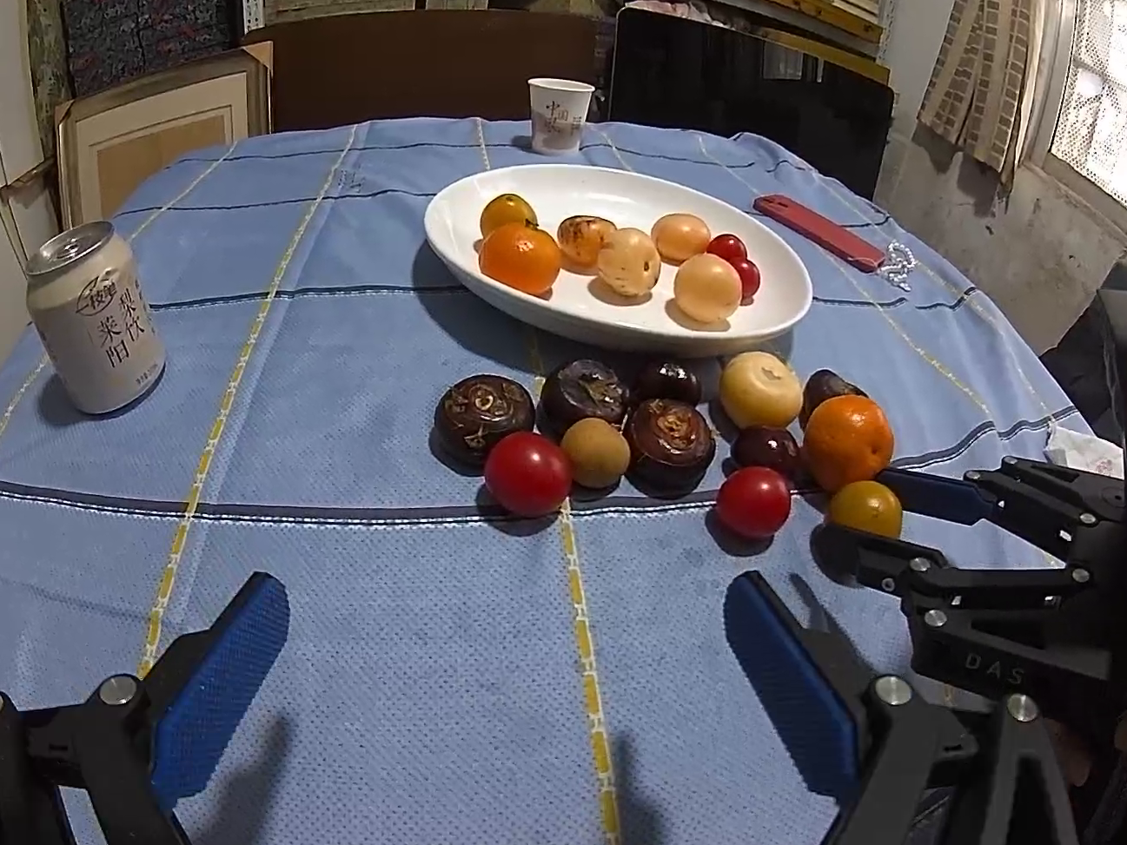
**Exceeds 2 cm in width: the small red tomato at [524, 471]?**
Yes.

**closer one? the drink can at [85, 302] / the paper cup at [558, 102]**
drink can

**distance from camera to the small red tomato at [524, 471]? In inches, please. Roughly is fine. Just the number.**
8

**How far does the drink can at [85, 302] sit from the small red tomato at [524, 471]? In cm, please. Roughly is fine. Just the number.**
22

